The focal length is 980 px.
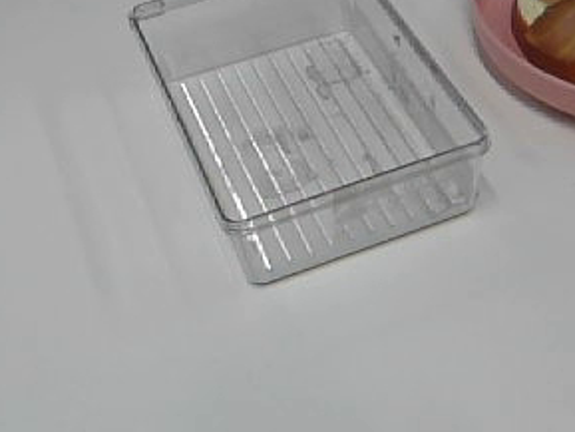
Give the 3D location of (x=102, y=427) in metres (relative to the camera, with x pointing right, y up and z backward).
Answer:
(-0.079, -0.091, -0.428)

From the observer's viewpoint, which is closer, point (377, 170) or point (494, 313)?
point (494, 313)

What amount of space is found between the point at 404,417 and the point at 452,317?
5.8cm

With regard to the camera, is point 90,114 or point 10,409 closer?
point 10,409

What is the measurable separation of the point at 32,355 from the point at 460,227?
0.21 metres

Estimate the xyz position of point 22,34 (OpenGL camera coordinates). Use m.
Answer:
(-0.163, 0.112, -0.643)

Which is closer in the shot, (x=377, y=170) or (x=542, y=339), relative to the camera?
(x=542, y=339)

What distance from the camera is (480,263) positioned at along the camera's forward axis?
466mm

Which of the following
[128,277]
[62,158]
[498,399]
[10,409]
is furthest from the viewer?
[62,158]

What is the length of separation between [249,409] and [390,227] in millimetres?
116

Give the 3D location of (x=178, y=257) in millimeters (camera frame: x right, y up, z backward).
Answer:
(-54, -21, -494)

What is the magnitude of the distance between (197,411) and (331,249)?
0.10m

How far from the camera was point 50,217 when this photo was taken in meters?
0.52

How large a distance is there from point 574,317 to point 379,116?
0.563ft

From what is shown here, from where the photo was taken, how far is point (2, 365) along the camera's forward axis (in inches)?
18.10

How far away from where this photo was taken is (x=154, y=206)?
20.54 inches

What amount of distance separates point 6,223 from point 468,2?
11.95 inches

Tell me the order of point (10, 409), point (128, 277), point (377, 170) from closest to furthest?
point (10, 409) → point (128, 277) → point (377, 170)

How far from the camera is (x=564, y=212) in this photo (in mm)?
483

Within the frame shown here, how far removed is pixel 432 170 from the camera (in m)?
0.46

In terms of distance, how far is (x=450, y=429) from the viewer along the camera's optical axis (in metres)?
0.40

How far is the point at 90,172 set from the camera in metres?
0.55

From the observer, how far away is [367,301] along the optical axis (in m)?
0.46
